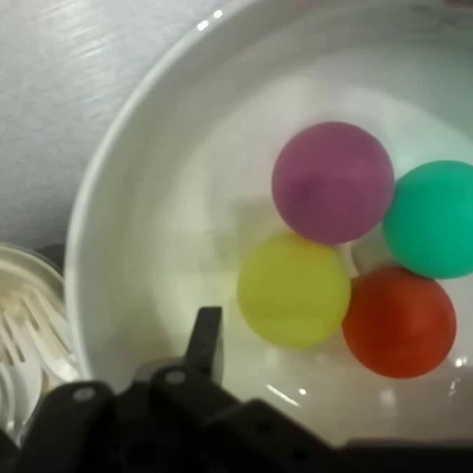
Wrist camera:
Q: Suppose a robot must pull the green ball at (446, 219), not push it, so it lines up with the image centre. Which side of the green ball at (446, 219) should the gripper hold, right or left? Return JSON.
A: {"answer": "left"}
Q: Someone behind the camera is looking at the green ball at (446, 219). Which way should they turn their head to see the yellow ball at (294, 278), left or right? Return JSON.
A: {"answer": "left"}
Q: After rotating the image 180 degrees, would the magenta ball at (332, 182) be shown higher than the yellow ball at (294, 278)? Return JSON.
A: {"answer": "no"}
